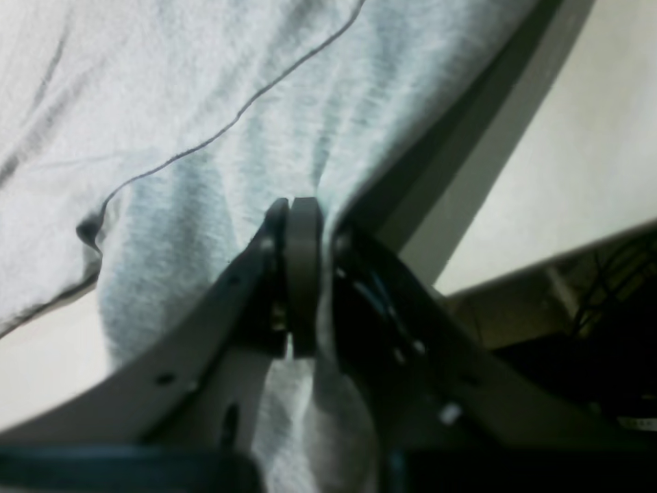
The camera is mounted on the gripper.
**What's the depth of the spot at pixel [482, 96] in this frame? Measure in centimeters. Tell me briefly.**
Around 10.6 cm.

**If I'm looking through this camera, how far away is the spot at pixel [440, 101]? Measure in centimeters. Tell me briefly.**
Around 10.5 cm.

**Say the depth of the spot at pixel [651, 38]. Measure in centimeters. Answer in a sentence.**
It's about 9.0 cm away.

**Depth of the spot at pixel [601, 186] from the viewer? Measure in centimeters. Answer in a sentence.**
It's roughly 9.0 cm from the lens.

